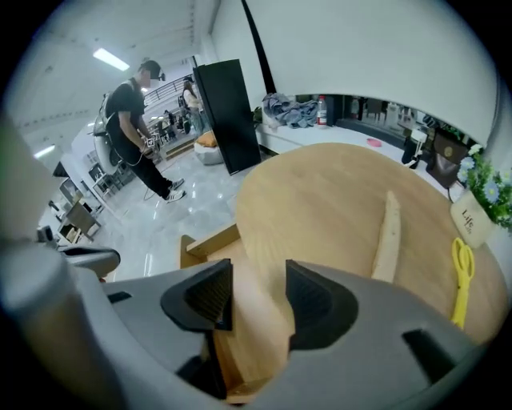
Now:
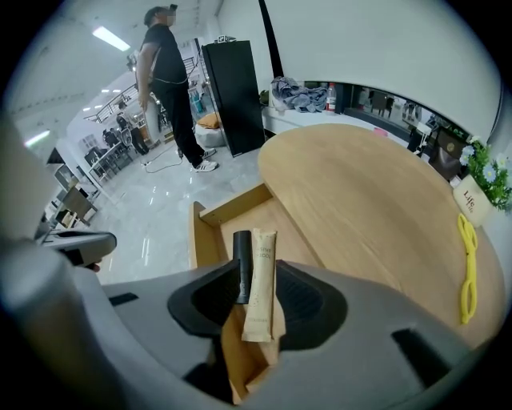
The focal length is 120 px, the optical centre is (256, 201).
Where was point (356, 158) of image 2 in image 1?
[336, 189]
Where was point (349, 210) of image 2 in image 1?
[312, 260]
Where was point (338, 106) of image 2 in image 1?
[329, 119]
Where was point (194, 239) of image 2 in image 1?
hidden
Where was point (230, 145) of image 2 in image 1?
[226, 163]
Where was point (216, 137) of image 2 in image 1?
[214, 155]
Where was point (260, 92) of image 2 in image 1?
[253, 109]
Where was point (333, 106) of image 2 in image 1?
[324, 120]
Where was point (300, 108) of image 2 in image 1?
[292, 124]
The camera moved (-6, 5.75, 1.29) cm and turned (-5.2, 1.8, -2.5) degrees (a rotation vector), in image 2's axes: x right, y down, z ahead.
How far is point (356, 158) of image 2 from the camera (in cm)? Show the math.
Same point in image 1: (336, 189)
Lens distortion: too large to triangulate
Depth by eye ~ 21.3 cm
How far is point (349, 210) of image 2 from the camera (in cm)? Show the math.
Same point in image 1: (312, 260)
Lens distortion: too large to triangulate
Depth by eye ~ 14.2 cm
